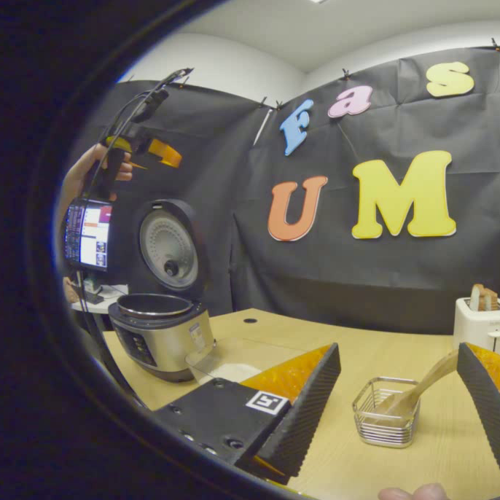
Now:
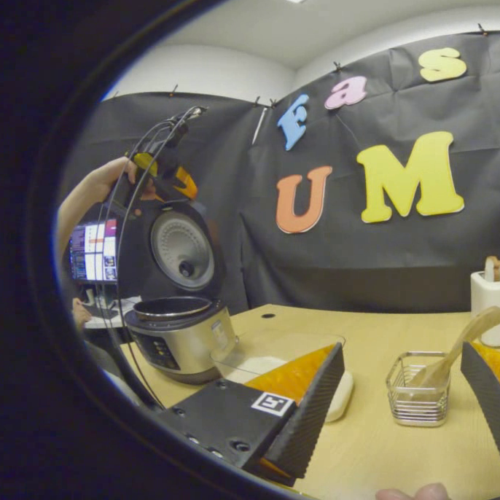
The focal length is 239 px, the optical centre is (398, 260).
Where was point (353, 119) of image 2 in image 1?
[353, 129]
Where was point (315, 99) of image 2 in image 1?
[319, 105]
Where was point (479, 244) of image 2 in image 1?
[467, 269]
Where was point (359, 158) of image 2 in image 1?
[355, 171]
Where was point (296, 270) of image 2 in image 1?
[282, 279]
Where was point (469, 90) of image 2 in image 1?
[473, 108]
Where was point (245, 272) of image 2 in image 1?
[233, 274]
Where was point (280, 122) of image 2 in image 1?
[283, 125]
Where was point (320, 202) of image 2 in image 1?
[312, 212]
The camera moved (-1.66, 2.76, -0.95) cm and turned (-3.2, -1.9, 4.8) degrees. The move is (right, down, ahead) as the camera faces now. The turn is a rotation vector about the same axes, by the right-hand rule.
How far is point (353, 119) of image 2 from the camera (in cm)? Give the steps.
Same point in image 1: (353, 129)
Lens distortion: too large to triangulate
Estimated depth ≈ 84.0 cm
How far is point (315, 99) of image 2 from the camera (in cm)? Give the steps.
Same point in image 1: (319, 105)
Lens distortion: too large to triangulate
Estimated depth ≈ 93.9 cm
